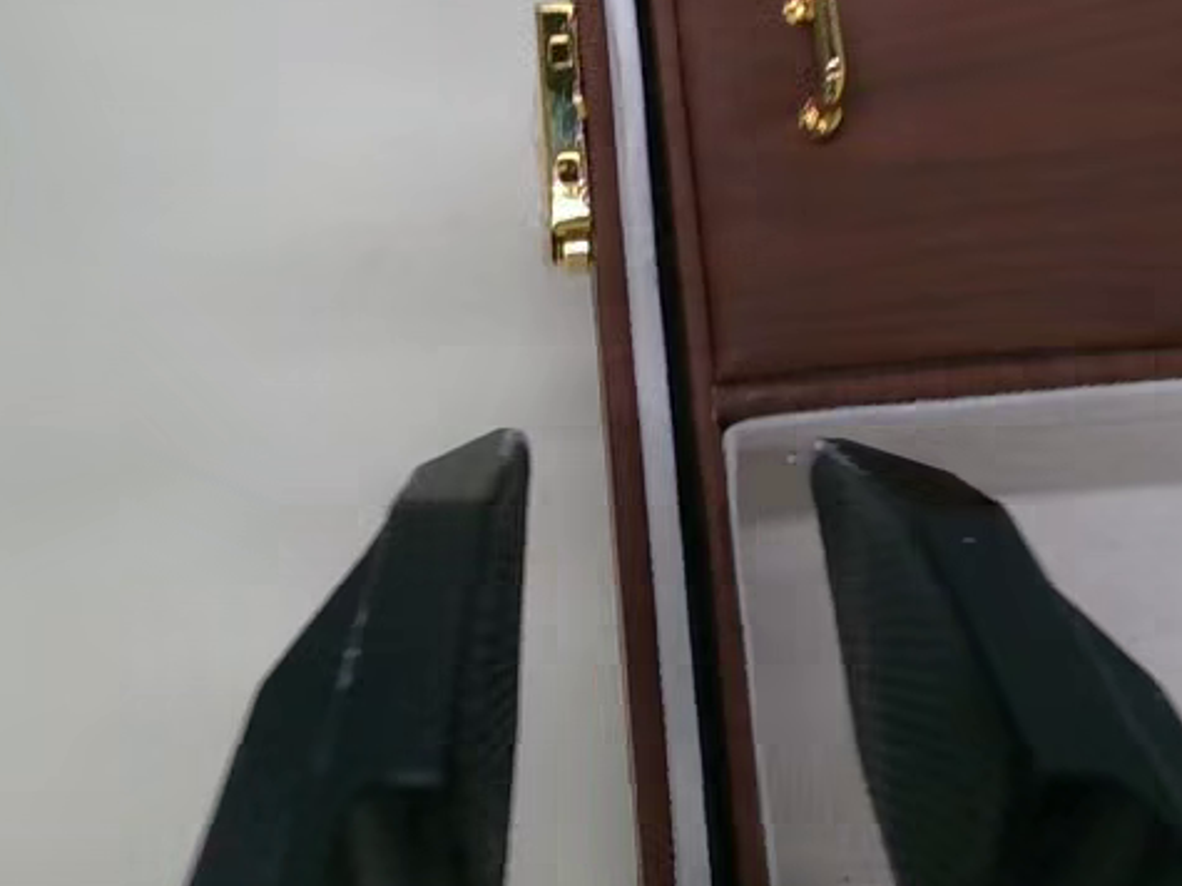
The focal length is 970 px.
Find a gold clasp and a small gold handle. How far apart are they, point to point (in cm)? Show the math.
Gold clasp: at (556, 18), depth ~ 13.5 cm
Small gold handle: at (809, 6), depth ~ 12.2 cm
Gap across the image ~ 3.3 cm
Depth gap = 13.5 - 12.2 = 1.3 cm
Total distance = sqrt(gap across the image**2 + depth gap**2) = sqrt(3.3**2 + 1.3**2) = 3.5 cm
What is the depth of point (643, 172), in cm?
12.3
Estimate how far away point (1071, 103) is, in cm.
11.9
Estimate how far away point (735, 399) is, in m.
0.115
